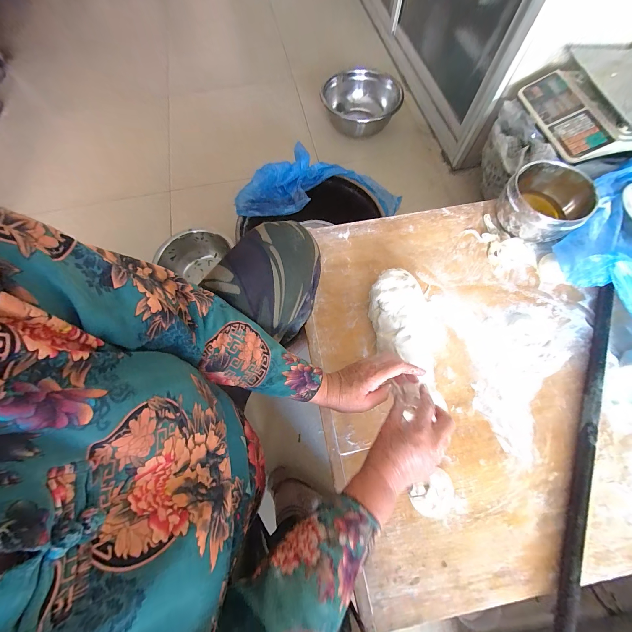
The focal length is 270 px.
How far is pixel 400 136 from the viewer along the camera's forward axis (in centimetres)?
113.2

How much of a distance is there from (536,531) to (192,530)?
490mm

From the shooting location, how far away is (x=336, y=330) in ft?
1.704

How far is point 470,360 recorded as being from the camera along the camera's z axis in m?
0.495

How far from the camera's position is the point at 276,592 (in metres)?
0.257

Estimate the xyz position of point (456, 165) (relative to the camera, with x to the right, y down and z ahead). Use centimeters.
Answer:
(54.0, -57.8, 103.3)

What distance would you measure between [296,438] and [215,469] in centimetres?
47.1

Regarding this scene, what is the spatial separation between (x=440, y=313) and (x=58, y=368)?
21.56 inches

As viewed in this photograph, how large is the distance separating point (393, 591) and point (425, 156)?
132.8 cm

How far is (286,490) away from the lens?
582 mm

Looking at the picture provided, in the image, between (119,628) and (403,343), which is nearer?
(119,628)

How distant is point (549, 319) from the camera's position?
529 millimetres

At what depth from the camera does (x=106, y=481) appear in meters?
0.196

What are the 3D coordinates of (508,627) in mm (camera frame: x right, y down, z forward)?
(409, 662, 571)

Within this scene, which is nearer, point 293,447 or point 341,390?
point 341,390

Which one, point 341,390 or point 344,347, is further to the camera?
point 344,347

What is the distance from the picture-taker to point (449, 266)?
0.569 meters

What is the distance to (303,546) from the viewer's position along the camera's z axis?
0.290 m

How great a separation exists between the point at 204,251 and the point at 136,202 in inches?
17.25

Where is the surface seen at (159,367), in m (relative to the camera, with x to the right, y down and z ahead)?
(-0.152, 0.050, 0.261)

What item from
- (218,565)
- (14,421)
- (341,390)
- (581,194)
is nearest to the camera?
(14,421)

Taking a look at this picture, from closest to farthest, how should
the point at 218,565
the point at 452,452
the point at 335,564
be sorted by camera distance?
the point at 218,565 → the point at 335,564 → the point at 452,452

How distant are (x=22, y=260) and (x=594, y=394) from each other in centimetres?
74.6
